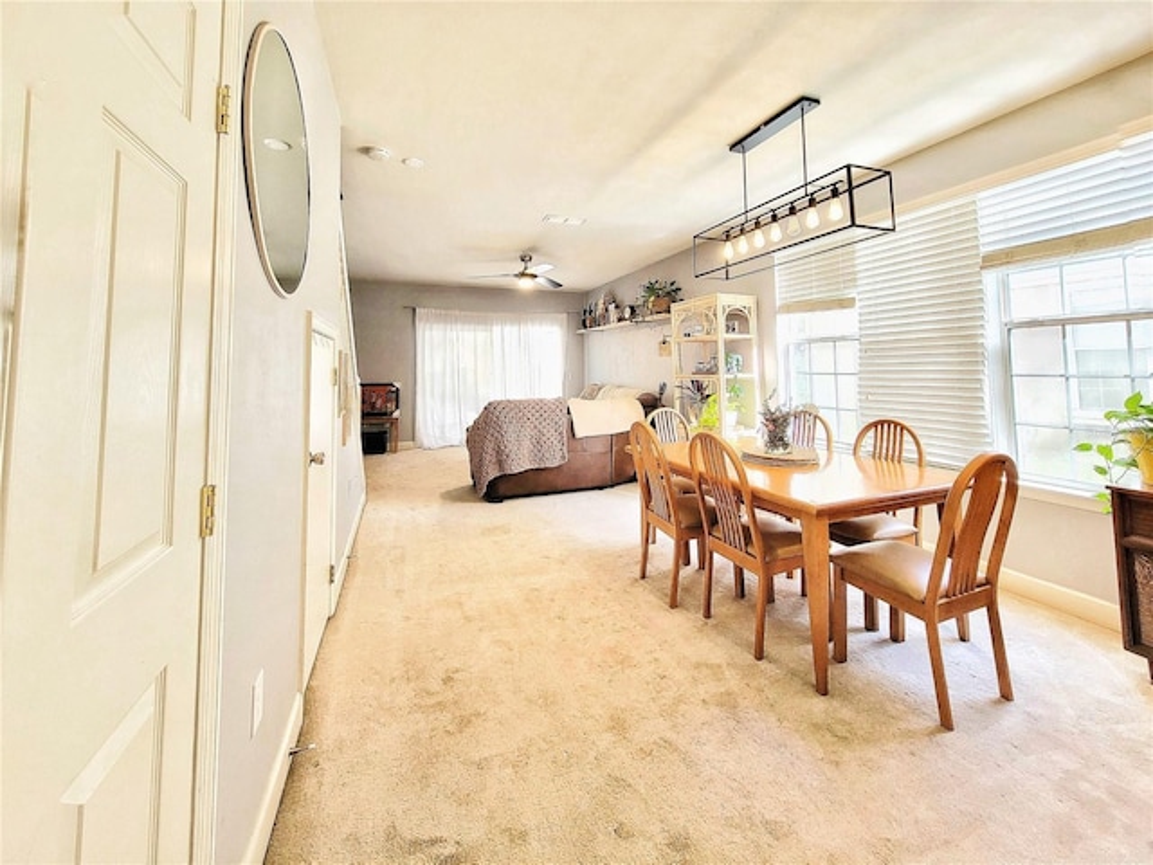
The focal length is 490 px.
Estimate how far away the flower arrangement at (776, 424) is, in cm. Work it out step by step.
Edge pixels: (772, 390), (772, 451)
Real size: about 34.0 cm
Apparent size = 451 - 390 = 61 px
Depth = focal length * real size / apparent size = 490 * 34.0 / 61 = 273.1 cm
